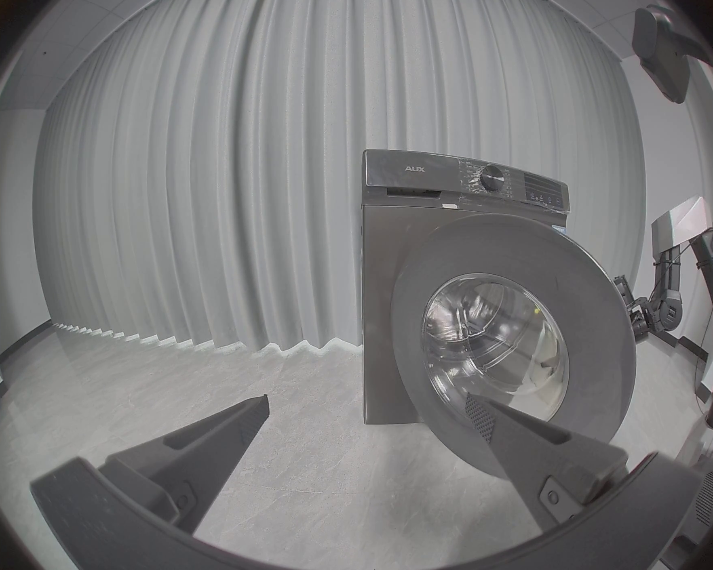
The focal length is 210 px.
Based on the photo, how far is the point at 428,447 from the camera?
0.562 m

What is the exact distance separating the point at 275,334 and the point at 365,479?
849mm

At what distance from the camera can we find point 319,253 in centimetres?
101.4

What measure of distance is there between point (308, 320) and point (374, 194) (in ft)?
2.724

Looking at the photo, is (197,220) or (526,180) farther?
(197,220)

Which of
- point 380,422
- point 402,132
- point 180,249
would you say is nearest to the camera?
point 380,422

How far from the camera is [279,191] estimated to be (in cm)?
92.0

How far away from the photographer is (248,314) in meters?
1.041

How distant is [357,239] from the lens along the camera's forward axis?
0.953 meters

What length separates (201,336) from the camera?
3.615 ft

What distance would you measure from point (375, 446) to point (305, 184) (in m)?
1.069

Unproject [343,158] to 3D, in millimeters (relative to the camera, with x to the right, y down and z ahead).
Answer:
(-59, -563, 859)

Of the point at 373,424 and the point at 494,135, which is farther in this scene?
the point at 494,135

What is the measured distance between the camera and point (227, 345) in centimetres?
113.0

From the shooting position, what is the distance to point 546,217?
0.426 m

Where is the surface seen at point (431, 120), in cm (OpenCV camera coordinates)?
(33.8, -76.6, 79.3)

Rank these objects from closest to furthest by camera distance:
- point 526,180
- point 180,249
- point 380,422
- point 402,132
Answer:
1. point 526,180
2. point 380,422
3. point 402,132
4. point 180,249

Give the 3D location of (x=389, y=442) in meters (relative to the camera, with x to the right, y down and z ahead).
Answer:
(0.109, 0.531, 0.599)

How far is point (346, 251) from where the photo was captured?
0.986m

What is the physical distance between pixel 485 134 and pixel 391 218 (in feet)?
3.193

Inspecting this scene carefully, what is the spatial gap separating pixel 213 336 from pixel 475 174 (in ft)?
4.577

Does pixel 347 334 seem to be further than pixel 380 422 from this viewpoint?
Yes

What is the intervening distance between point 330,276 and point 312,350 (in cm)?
43.1
